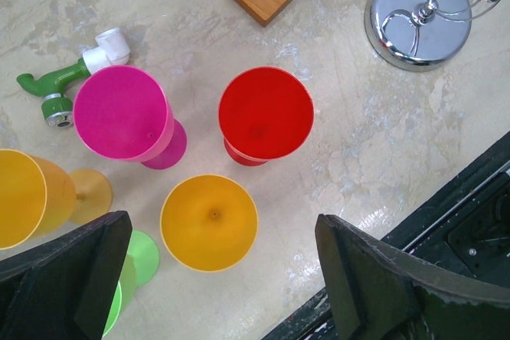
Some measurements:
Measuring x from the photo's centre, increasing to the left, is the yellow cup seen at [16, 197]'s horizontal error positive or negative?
positive
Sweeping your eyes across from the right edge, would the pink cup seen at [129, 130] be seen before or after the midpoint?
after
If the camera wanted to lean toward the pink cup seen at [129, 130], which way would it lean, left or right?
left
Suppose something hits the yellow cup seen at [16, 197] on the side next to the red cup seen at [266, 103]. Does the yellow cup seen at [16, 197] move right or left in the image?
left
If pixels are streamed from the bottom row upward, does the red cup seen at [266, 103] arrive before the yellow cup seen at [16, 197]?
no
